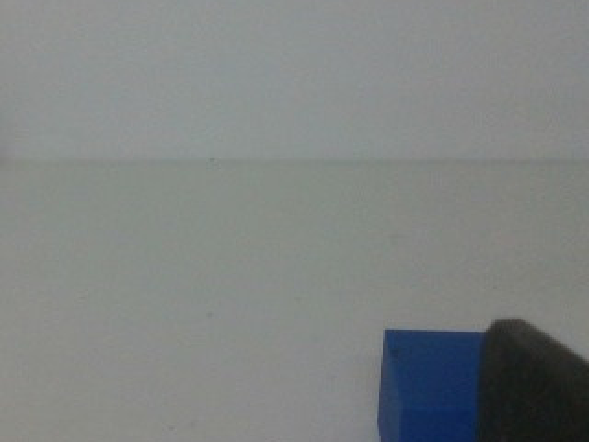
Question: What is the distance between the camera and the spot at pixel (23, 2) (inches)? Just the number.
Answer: 23.5

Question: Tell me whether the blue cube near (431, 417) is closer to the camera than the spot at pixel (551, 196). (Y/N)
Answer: Y

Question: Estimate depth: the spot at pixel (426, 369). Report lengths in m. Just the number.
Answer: 0.335

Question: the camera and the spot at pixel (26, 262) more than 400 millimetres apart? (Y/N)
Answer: Y

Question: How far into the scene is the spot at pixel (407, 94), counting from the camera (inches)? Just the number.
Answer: 25.2

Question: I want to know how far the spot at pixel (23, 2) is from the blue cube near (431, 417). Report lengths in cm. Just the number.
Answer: 44.2

